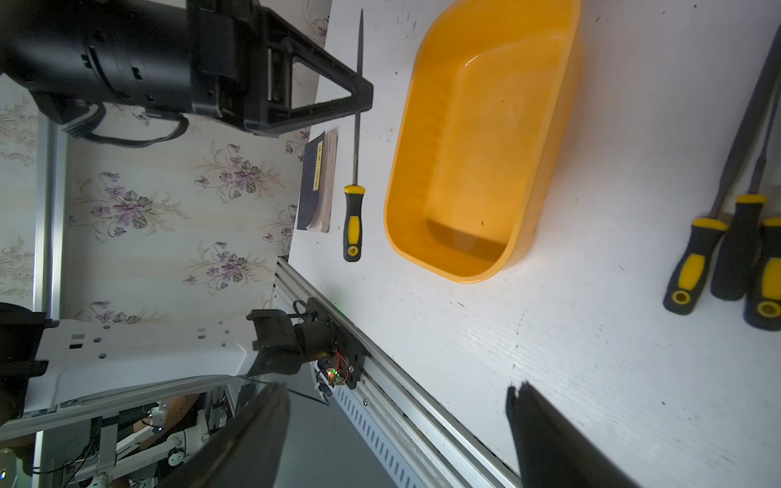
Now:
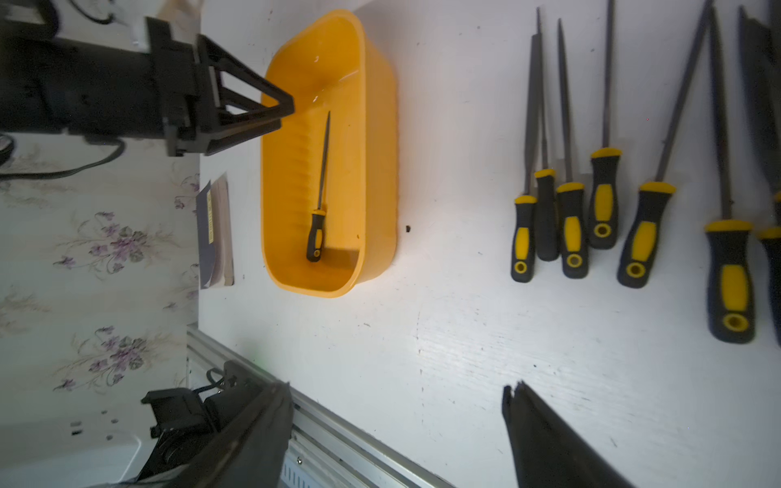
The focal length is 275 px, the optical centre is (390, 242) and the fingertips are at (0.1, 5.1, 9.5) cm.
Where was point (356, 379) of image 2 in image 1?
[437, 350]
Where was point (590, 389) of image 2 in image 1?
[738, 451]
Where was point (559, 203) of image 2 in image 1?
[763, 239]
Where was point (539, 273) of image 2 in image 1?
[705, 309]
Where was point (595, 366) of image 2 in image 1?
[754, 430]
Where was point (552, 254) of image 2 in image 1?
[733, 293]
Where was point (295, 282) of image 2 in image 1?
[413, 252]
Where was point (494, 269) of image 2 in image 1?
[640, 291]
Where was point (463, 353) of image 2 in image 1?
[570, 363]
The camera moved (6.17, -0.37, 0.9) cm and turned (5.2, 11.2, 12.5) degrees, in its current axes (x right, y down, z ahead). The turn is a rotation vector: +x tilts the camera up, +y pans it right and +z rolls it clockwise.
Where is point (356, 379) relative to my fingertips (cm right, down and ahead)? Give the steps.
Match in image 1: (437, 350)
Lens distortion: small
With the camera's turn undone = (437, 350) rotated by (-5.2, -11.2, -12.5) degrees = (409, 370)
Disparity in x = 409 - 356 = 53 px
Pixels from centre = 409 - 390 = 19 px
Depth = (focal length * move right - pixels from centre * move ahead) / disparity = (275 * 6.17 - 19 * 0.9) / 53 = (1696.75 - 17.1) / 53 = 1679.65 / 53 = 31.7 cm
Right of the camera: about -3.9 cm
Down from the camera: about 14.7 cm
From the fingertips = (right, down, depth) - fingertips = (-3.9, 14.7, 31.7) - (0.1, 5.1, 9.5) = (-4.0, 9.6, 22.2) cm
Between the fingers? no
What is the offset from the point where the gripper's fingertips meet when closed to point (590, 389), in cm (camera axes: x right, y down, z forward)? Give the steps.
Match in image 1: (738, 451)
Lens distortion: small
With the camera's turn undone = (738, 451) rotated by (-5.2, -11.2, -12.5) degrees = (669, 379)
Disparity in x = 669 - 590 = 79 px
Pixels from centre = 669 - 390 = 279 px
Depth = (focal length * move right - pixels from centre * move ahead) / disparity = (275 * 6.17 - 279 * 0.9) / 79 = (1696.75 - 251.1) / 79 = 1445.65 / 79 = 18.3 cm
Right of the camera: about 13.3 cm
Down from the camera: about 9.2 cm
From the fingertips = (right, down, depth) - fingertips = (13.3, 9.2, 18.3) - (0.1, 5.1, 9.5) = (13.2, 4.1, 8.8) cm
Between the fingers? no
